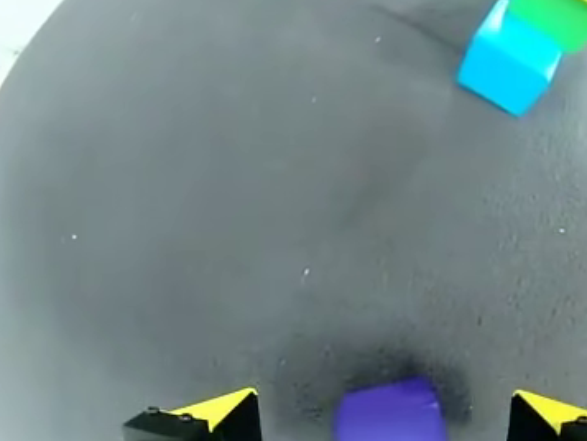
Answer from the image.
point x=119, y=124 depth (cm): 15.6
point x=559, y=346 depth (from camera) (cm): 9.4
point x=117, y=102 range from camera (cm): 15.9
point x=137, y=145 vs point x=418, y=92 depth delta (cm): 2.5
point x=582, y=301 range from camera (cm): 9.5
